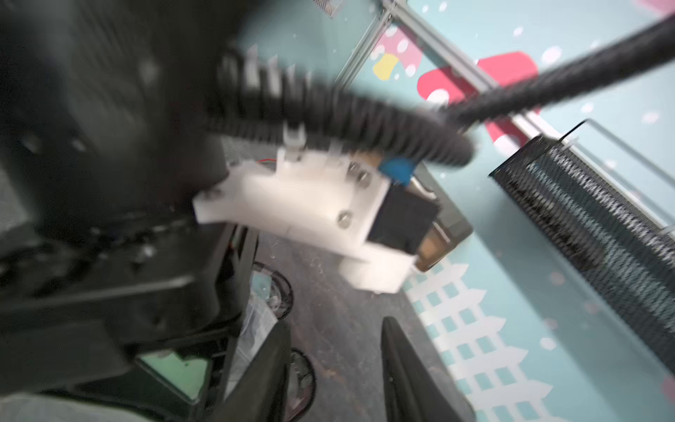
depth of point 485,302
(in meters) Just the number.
0.530
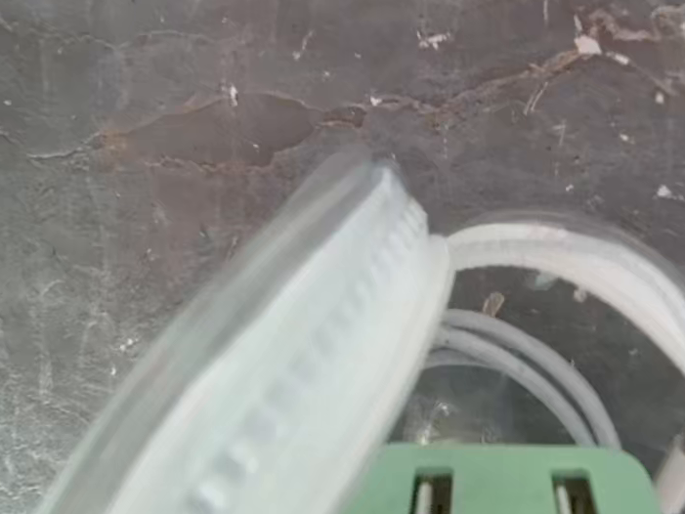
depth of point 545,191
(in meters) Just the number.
0.132
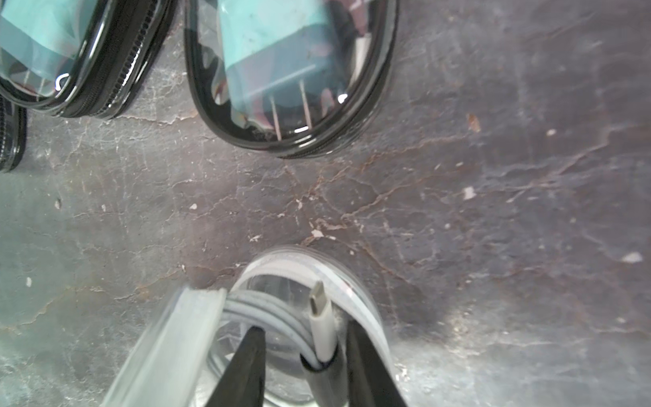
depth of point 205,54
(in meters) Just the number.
0.098
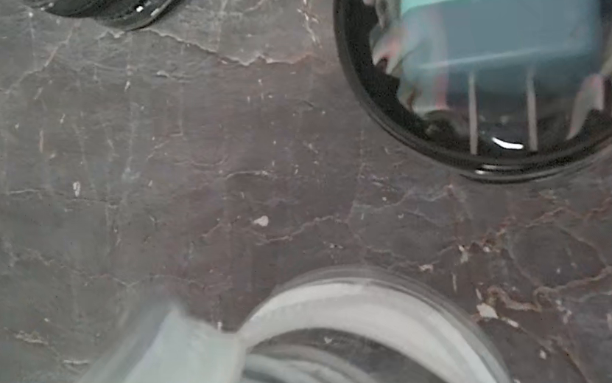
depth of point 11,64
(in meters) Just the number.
0.203
